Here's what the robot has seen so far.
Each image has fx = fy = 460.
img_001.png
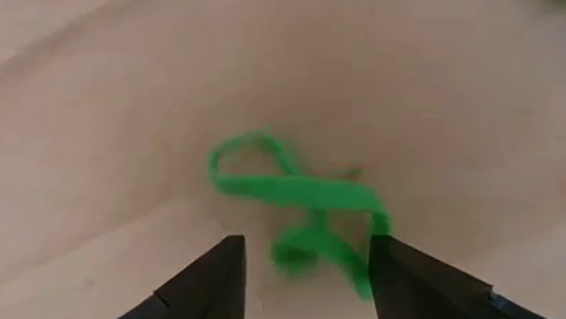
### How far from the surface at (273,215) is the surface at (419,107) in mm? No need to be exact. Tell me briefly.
About 43 mm, straight-line.

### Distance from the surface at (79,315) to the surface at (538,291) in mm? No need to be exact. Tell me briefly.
Just about 121 mm.

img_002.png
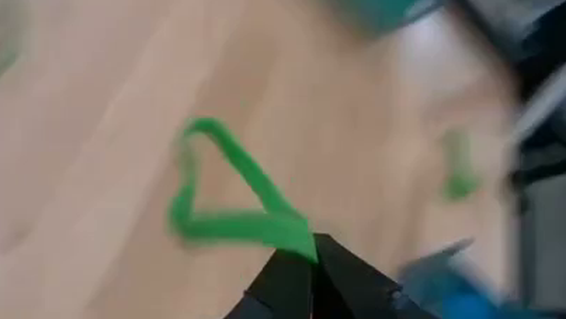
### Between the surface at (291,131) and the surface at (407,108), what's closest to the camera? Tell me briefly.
The surface at (291,131), by the look of it.

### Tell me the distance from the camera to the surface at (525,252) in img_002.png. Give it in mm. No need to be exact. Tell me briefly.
Somewhere near 2317 mm.

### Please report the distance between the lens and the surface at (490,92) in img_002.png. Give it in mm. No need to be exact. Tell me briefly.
Looks like 644 mm.

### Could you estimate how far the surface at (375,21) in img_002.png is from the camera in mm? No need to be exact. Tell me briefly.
About 478 mm.

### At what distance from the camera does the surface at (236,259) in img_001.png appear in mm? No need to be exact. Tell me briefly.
Depth: 90 mm.

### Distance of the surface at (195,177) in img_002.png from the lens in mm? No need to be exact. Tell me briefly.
Close to 299 mm.

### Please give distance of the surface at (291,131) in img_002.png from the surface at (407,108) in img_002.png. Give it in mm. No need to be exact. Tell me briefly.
Somewhere around 178 mm.

